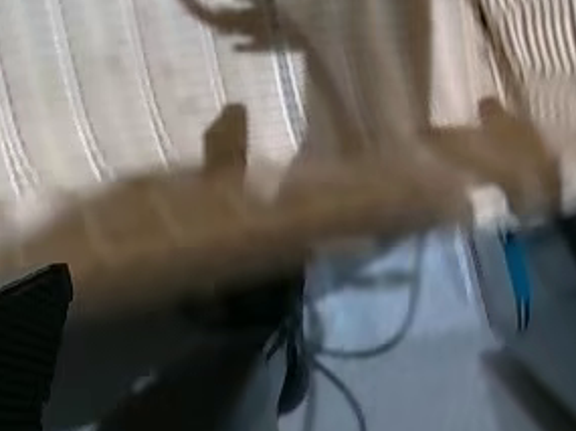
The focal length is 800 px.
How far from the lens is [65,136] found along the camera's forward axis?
0.300 m

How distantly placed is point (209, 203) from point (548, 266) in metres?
0.194

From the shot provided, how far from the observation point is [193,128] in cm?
30.9

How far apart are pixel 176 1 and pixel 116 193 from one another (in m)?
0.076

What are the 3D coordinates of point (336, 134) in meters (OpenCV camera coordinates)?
(0.020, -0.032, 0.316)

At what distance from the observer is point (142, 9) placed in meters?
0.299

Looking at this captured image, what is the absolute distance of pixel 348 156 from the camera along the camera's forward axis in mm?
316

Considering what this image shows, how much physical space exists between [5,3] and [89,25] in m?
0.030

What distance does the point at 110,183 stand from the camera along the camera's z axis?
30.8cm

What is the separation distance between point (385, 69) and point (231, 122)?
0.064 meters

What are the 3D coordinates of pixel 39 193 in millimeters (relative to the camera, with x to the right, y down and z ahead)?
(-93, -8, 303)

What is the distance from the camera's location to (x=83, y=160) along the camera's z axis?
30.4 cm

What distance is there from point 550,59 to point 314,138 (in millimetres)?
95

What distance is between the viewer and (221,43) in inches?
12.03

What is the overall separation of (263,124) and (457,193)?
83mm

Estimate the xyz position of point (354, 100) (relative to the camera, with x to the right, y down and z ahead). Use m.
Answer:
(0.027, -0.046, 0.314)

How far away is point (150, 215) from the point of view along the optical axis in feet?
0.939

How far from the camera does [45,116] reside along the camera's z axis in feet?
0.976
